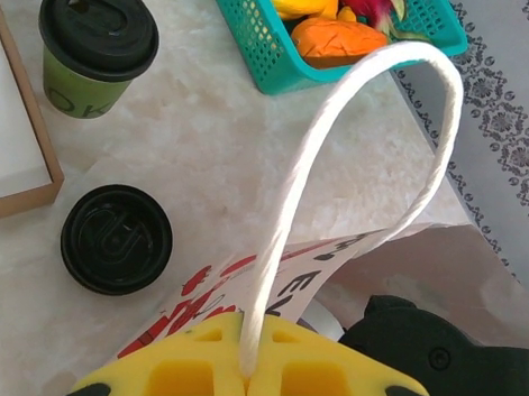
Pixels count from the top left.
- Ignore everything else; how wide is the black lid seen at (x=118, y=229), in centimetres?
- around 8.9 cm
